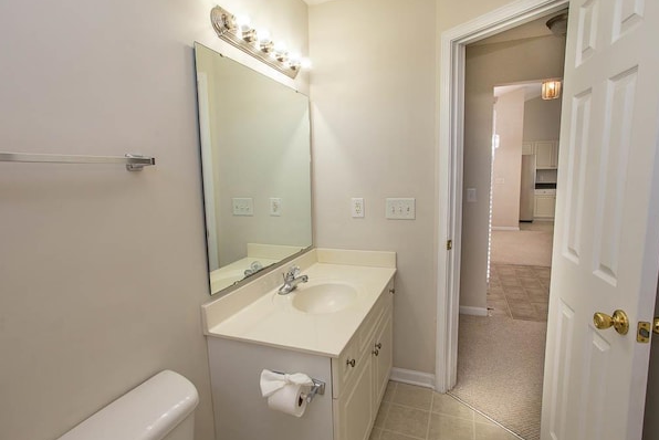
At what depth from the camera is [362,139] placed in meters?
2.03

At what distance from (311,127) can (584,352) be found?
1762 mm

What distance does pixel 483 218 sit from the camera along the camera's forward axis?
3.08 meters

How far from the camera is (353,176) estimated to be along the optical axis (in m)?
2.08

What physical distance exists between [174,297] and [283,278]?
71cm

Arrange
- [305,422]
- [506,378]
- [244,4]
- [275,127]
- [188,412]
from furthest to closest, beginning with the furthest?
[506,378] > [275,127] > [244,4] > [305,422] > [188,412]

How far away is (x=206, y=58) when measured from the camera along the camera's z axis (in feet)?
4.22

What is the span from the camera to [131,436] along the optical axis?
0.84 m

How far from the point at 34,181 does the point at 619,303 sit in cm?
154

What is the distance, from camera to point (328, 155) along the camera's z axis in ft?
6.94

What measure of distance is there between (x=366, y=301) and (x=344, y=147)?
0.99 m

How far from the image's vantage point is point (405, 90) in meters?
1.91

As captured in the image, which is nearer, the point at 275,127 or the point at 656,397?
the point at 656,397

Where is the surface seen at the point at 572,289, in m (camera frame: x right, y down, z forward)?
(0.89, 0.25, 1.21)

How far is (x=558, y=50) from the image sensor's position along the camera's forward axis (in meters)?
2.75

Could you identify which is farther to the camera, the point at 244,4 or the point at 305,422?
the point at 244,4

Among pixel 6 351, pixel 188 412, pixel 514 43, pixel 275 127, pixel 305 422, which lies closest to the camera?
pixel 6 351

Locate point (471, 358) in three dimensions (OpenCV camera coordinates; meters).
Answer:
(1.04, 1.02, 2.40)

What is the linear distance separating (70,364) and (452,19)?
6.96 ft

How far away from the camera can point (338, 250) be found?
2.18 metres

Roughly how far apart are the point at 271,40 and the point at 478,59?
7.03 feet

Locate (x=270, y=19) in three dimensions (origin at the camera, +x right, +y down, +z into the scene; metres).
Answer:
(-0.30, -1.03, 1.69)
